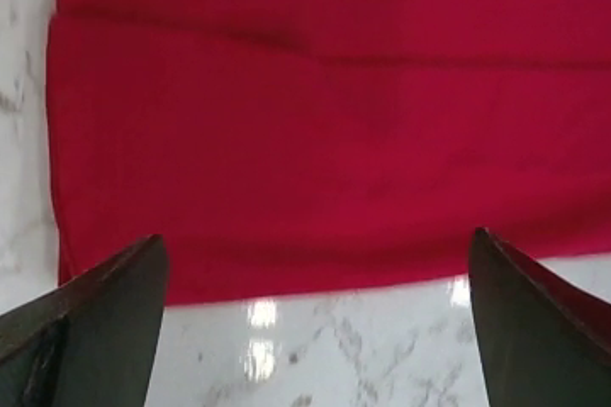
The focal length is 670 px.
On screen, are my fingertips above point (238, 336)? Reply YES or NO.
YES.

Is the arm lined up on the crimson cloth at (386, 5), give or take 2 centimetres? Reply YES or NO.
NO

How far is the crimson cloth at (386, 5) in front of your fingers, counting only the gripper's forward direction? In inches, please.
Approximately 6.0 inches.

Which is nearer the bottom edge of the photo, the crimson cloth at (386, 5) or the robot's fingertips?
The robot's fingertips.

